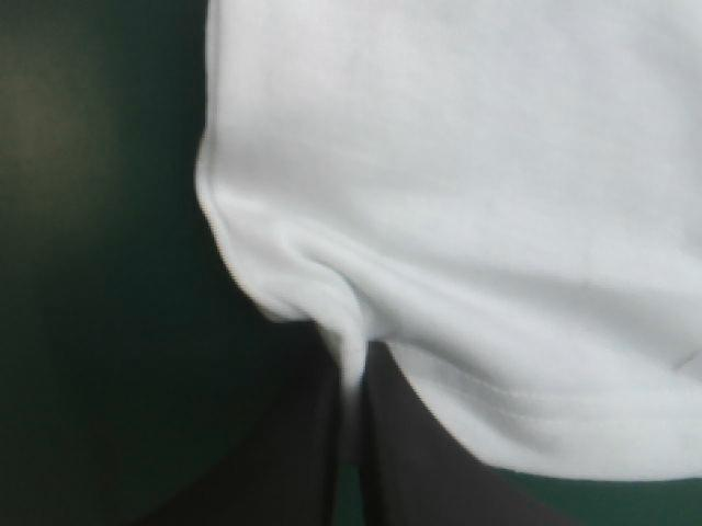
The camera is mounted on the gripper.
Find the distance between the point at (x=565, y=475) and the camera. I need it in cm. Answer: 12.8 cm
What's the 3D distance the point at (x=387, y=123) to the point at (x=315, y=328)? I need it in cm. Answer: 4.2 cm
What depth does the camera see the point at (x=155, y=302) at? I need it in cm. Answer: 10.8 cm
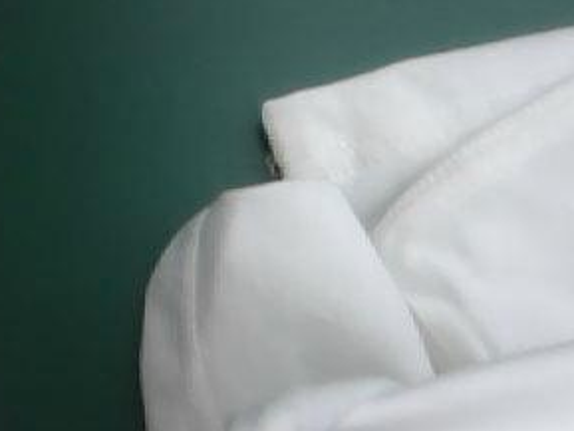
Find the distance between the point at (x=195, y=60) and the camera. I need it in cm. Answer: 23.3 cm
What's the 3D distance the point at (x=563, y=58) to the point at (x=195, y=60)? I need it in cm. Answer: 8.3 cm
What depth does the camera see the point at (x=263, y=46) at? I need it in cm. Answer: 23.5 cm
